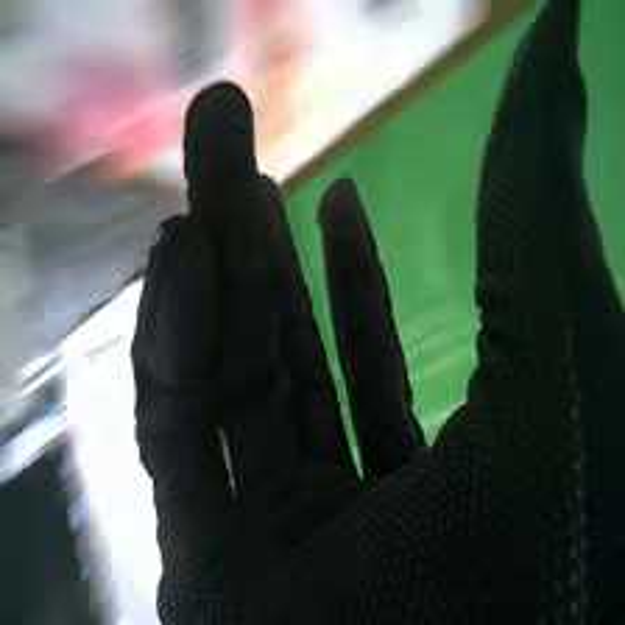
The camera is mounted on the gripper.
> Tell me the distance from the viewpoint to the spot at (336, 110). Round it. Answer in a sentence.
Looking through the camera, the spot at (336, 110) is about 36 cm away.
> Range to the spot at (280, 71)? Round it. Answer in a sentence.
Relative to the camera, the spot at (280, 71) sits at a depth of 27 cm.
> How far from the spot at (280, 71) is the spot at (336, 110)? Round it. Answer in a sentence.
Going straight from the spot at (336, 110) to the spot at (280, 71) covers 11 cm.
> I want to know how far the spot at (57, 567) is from the camera. Round it. Answer in a sentence.
Relative to the camera, the spot at (57, 567) sits at a depth of 61 cm.
> what is distance between the spot at (34, 62) and the spot at (160, 87)
Round it. Answer in a sentence.
In the real scene, the spot at (34, 62) and the spot at (160, 87) are separated by 7 cm, point to point.
> quick check: the spot at (143, 37) or the spot at (160, 87) closer to cam? Answer in a sentence.
Weighing the spot at (143, 37) against the spot at (160, 87) for camera distance, the nearer is the spot at (143, 37).
> how far away is the spot at (57, 567) from the spot at (143, 37)
Round it. Answer in a sentence.
Between the spot at (143, 37) and the spot at (57, 567), the distance is 70 cm.
> Range to the spot at (34, 62)? Round it. Answer in a sentence.
The spot at (34, 62) has a depth from the camera of 17 cm.
